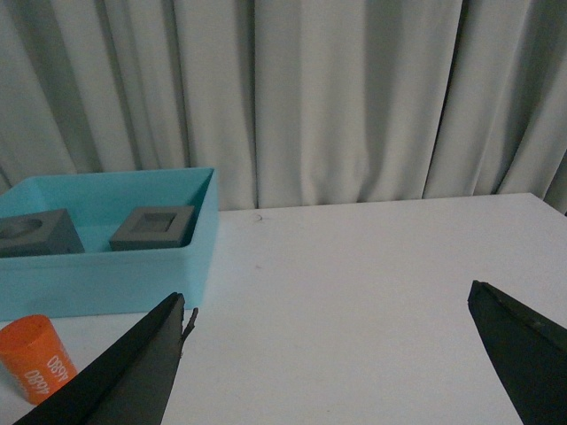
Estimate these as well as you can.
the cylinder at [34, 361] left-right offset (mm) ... left by 239
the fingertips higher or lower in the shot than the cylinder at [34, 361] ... higher
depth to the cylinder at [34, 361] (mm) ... 323
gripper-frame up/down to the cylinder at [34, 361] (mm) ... down by 209
